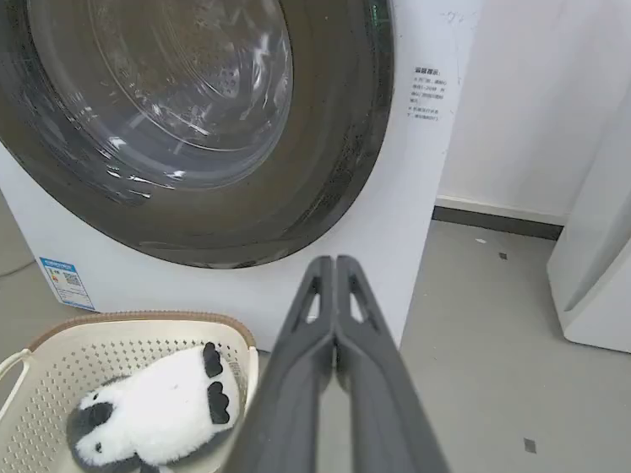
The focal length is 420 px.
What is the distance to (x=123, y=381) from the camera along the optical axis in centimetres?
55.0

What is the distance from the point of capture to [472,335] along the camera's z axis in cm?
75.4

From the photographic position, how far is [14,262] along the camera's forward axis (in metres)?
0.896

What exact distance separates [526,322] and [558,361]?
0.094m

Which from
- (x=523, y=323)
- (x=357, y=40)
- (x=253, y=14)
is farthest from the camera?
(x=523, y=323)

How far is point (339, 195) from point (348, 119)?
0.255ft

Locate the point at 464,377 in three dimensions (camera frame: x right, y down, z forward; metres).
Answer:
(0.249, 0.236, 0.685)

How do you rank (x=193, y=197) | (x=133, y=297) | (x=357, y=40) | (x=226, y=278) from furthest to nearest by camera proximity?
(x=133, y=297), (x=226, y=278), (x=193, y=197), (x=357, y=40)

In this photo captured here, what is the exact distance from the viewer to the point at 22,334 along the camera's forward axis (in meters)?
0.741

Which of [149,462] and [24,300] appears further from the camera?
[24,300]

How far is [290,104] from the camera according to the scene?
0.395 meters

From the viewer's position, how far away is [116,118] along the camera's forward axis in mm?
535

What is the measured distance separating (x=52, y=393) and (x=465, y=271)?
774 mm

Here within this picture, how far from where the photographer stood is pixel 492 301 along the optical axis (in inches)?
32.56

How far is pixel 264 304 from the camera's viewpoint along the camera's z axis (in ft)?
1.990

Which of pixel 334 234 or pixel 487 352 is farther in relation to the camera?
pixel 487 352

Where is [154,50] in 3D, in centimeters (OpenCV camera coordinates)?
(-18.4, -21.2, 47.7)

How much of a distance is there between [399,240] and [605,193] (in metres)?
0.419

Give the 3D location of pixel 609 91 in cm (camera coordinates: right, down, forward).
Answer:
(56.4, -27.9, 77.7)

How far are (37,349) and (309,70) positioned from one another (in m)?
0.487

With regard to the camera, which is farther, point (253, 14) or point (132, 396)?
point (132, 396)

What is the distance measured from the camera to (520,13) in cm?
75.0

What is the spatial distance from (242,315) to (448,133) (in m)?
0.404
